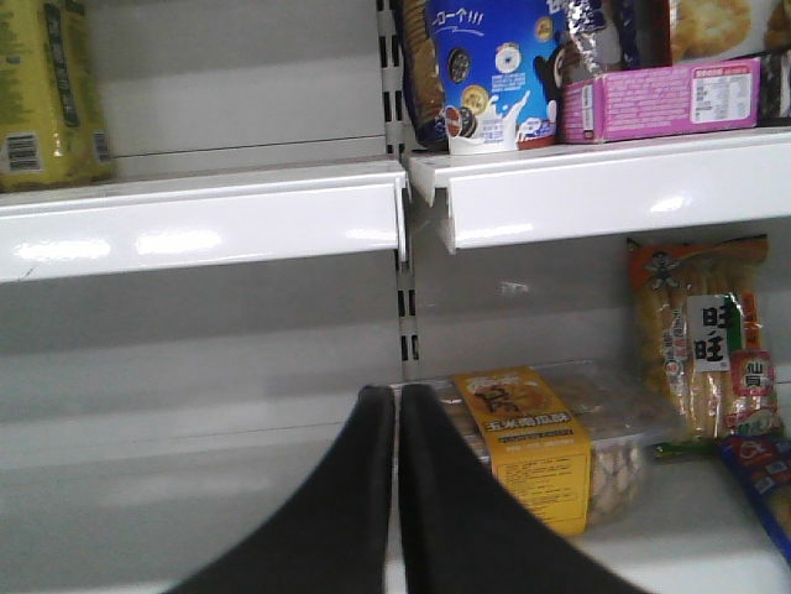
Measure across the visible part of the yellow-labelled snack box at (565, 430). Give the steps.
True span ~ 15.2 cm
Endpoints: (491, 371), (639, 489)
Apparent span = sqrt((639 - 491)**2 + (489 - 371)**2) = 189 px
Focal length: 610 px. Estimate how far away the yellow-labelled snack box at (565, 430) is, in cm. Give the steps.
Distance = focal length * true span / apparent span = 610 * 15.2 / 189 = 49.1 cm
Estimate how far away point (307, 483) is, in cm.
8.2
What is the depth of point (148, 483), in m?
0.610
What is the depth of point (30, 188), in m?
0.467
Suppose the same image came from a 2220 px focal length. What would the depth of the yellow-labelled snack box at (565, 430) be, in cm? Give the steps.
Distance = focal length * true span / apparent span = 2220 * 15.2 / 189 = 178.5 cm
